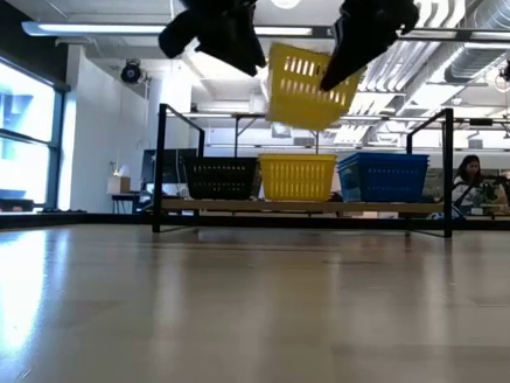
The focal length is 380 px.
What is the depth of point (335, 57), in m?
0.420
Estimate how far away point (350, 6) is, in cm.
43.7
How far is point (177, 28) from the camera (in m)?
0.398
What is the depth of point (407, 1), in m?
0.339
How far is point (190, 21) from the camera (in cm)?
39.2
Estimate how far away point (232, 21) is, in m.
0.449
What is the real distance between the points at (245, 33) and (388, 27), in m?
0.193
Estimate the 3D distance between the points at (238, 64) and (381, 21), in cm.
19.3
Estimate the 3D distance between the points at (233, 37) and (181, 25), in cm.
8.0
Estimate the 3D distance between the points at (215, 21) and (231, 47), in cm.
4.0
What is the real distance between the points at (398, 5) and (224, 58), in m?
0.231
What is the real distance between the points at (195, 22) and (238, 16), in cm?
10.9
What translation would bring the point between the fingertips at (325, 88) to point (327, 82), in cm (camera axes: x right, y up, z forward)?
0.2, 0.5, -0.7
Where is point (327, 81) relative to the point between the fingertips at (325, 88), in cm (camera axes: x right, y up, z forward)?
0.2, 0.6, -0.7
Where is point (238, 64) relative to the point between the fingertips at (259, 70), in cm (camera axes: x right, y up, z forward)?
-2.4, 0.2, -2.0
